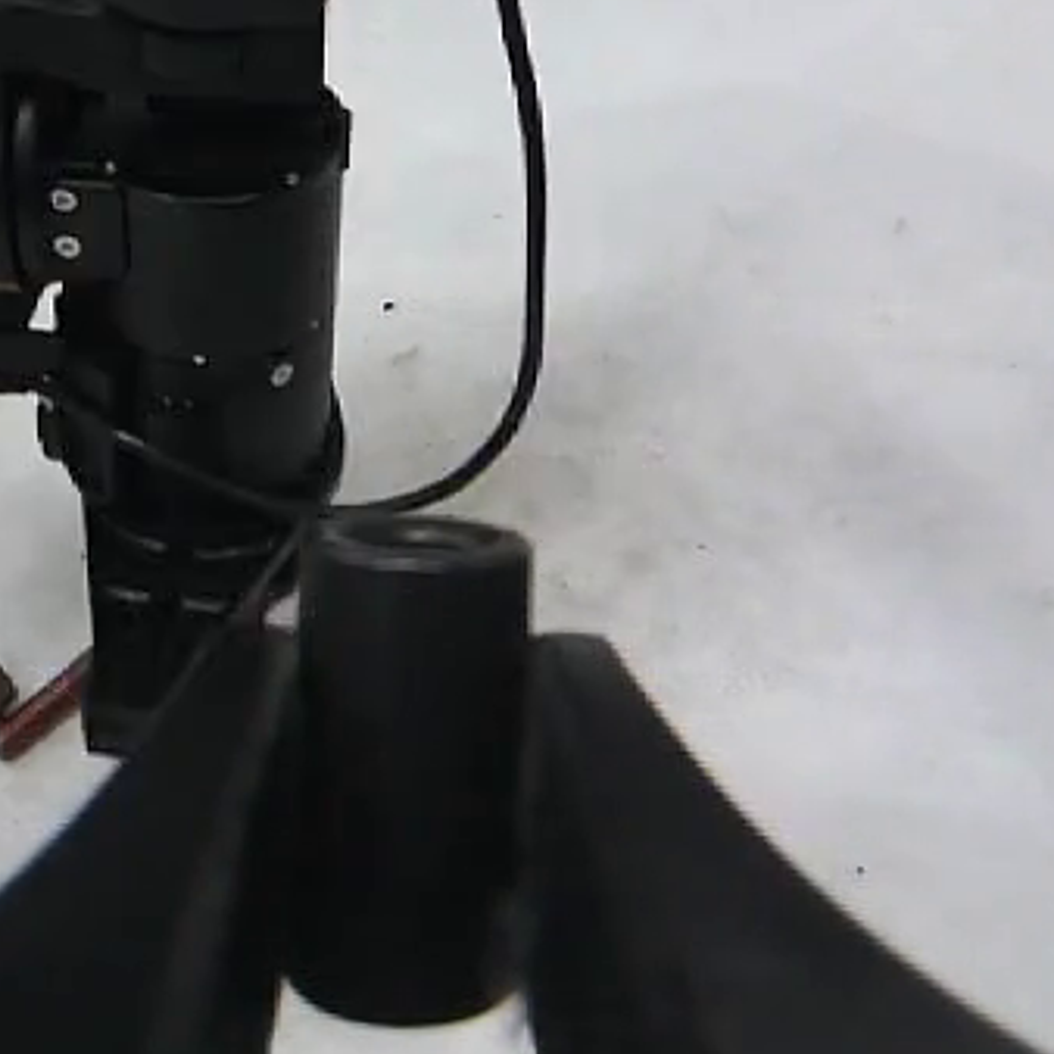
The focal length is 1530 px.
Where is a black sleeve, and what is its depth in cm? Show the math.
Pixel: (403, 690)
Edge pixels: (391, 1027), (416, 516)
Size in the image = √((416 − 391)² + (1027 − 516)²) = 512 px
True size ≈ 3.6 cm
Depth = focal length × true size ÷ size in the image = 1530 × 3.6 ÷ 512 = 10.8 cm
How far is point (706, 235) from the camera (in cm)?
59.8
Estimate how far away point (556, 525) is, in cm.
48.2
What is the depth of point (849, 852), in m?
0.396
